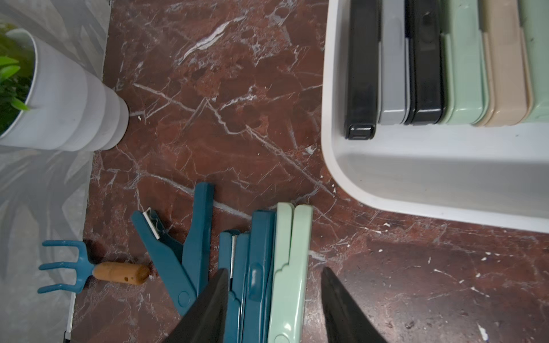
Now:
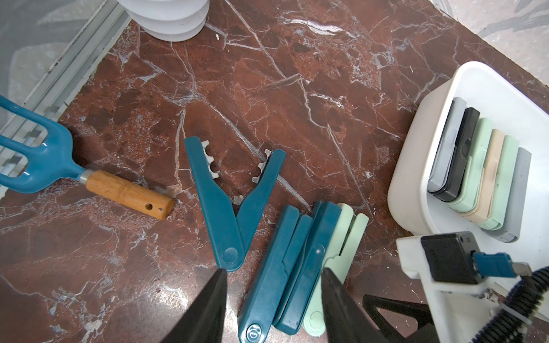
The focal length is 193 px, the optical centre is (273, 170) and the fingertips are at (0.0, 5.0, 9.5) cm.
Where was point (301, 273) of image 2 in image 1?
[247, 298]
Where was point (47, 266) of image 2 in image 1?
[103, 336]
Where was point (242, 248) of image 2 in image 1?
[191, 289]
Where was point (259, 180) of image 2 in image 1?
[192, 221]
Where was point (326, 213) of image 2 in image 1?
[253, 226]
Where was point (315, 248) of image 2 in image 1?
[251, 269]
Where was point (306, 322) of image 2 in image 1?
out of view
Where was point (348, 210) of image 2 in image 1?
[284, 209]
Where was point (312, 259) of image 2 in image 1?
[251, 281]
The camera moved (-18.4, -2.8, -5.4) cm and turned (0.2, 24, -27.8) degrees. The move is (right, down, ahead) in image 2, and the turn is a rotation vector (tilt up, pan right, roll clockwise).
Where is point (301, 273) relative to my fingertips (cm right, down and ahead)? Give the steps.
In image 1: (247, 298)
Lens distortion: small
Corrected for the turn = (247, 298) rotated by (-0.2, -24, 27.8) degrees = (79, 275)
Shift in x = 79 - 301 = -222 px
Pixels from centre = 79 - 273 = -194 px
Depth = (focal length · move right - pixels from centre · move ahead) / shift = (193 · (-18.4) - (-194) · (-5.4)) / (-222) = (-3551.2 - 1047.6) / (-222) = -4598.8 / (-222) = 20.7 cm
Right of the camera ≈ 3.1 cm
Down from the camera ≈ 10.4 cm
From the fingertips = (right, down, depth) - fingertips = (3.1, 10.4, 20.7) - (0.0, 5.0, 9.5) = (3.1, 5.4, 11.2) cm
Would the fingertips close on that exact spot? no
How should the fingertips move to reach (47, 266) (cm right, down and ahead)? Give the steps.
In image 1: (103, 336)
Lens distortion: small
Corrected for the turn = (103, 336) rotated by (-0.2, -24, 27.8) degrees = (-319, 277)
Shift in x = -319 - 47 = -366 px
Pixels from centre = -319 - 273 = -592 px
Depth = (focal length · move right - pixels from centre · move ahead) / shift = (193 · (-18.4) - (-592) · (-5.4)) / (-366) = (-3551.2 - 3196.8) / (-366) = -6748 / (-366) = 18.4 cm
Right of the camera ≈ -21.7 cm
Down from the camera ≈ 8.6 cm
From the fingertips = (right, down, depth) - fingertips = (-21.7, 8.6, 18.4) - (0.0, 5.0, 9.5) = (-21.7, 3.6, 8.9) cm
Would the fingertips close on that exact spot? no
